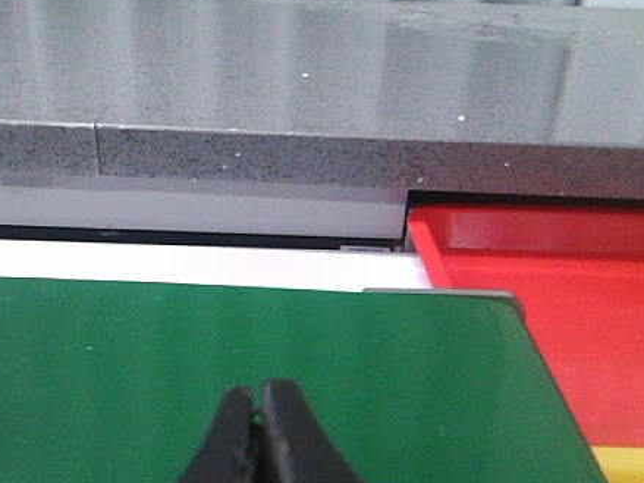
To approach the green conveyor belt located at 47,400, should a gripper at the image's centre head left or right in the picture?
Answer:
left
Which way should the green conveyor belt located at 47,400 slide to get closer to the centre of the photo, right or left?
Answer:
right
